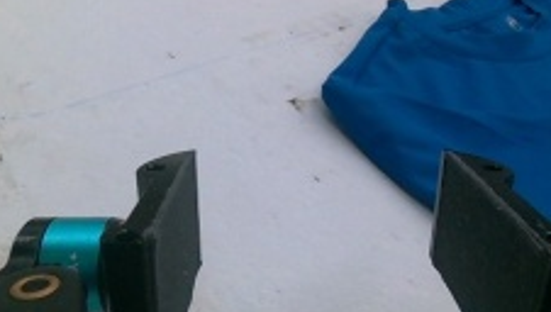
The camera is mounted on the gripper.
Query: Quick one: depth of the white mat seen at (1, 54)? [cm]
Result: I'd estimate 20.9 cm.
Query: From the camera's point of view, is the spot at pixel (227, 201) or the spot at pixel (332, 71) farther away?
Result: It's the spot at pixel (332, 71).
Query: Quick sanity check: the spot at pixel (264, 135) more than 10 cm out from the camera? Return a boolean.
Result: True
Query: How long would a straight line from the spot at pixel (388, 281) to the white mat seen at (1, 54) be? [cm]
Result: My estimate is 17.0 cm.
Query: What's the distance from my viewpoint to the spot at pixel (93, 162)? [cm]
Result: Approximately 17.6 cm.
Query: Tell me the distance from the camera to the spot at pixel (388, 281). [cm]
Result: About 16.2 cm from the camera.
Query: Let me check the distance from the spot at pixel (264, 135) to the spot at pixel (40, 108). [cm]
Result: About 8.2 cm, straight-line.
